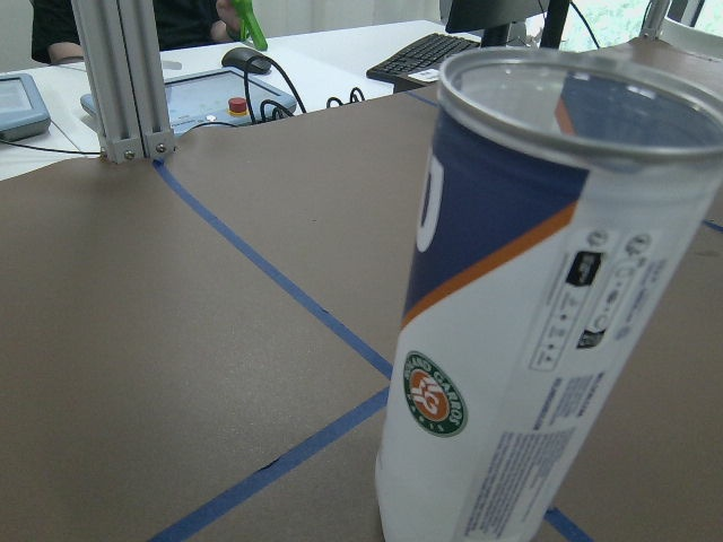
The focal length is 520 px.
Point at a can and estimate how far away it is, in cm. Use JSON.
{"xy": [576, 164], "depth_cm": 10.6}
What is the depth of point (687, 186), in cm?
10.9
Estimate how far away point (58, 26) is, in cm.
131.4
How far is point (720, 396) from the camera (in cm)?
33.9
